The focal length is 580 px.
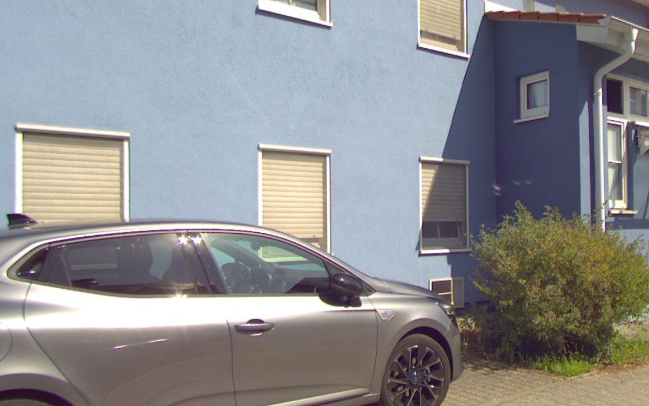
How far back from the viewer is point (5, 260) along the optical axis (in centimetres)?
298

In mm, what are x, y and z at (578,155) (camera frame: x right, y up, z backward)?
(3383, 615, -7525)

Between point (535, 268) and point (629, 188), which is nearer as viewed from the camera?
point (535, 268)

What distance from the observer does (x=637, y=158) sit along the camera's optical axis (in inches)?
321

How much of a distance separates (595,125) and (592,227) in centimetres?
181

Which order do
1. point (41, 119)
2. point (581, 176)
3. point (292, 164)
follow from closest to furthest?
point (41, 119) → point (292, 164) → point (581, 176)

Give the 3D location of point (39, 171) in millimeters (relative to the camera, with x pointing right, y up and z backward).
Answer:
(-2603, 272, -5654)

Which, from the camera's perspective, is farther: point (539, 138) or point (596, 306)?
point (539, 138)

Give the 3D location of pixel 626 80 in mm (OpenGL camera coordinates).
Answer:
(4427, 1731, -8222)

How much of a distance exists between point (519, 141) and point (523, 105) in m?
0.53

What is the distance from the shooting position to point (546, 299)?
229 inches

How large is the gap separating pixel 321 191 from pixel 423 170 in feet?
5.52

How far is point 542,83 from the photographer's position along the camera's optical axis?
27.2 feet

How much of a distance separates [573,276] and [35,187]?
208 inches

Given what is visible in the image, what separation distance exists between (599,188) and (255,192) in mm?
4534

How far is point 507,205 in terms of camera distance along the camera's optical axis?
8551 millimetres

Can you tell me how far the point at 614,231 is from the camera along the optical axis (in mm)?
6379

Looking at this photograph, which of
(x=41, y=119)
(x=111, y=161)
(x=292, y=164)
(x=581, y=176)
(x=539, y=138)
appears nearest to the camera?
(x=41, y=119)

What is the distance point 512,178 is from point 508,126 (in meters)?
0.75

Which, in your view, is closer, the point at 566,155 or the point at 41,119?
the point at 41,119

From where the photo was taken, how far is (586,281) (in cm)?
558

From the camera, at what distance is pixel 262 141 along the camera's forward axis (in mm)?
6742

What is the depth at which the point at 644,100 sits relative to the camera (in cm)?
856
